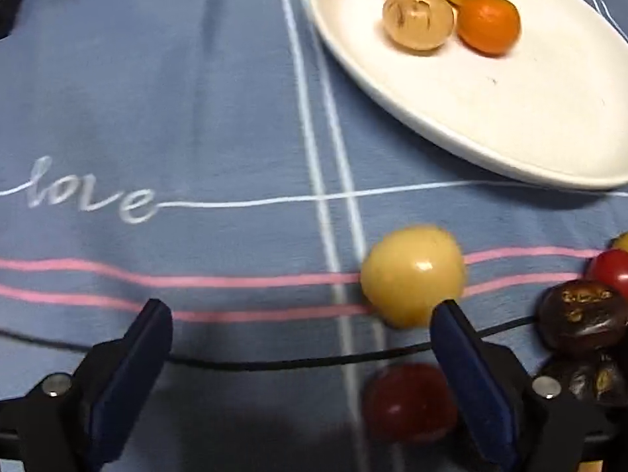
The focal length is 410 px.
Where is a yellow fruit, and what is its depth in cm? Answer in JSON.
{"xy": [413, 276], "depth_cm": 13.4}
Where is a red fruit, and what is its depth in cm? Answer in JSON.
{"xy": [409, 403], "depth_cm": 11.6}
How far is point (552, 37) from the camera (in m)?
0.258
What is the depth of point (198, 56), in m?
0.222
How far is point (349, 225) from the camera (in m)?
0.175
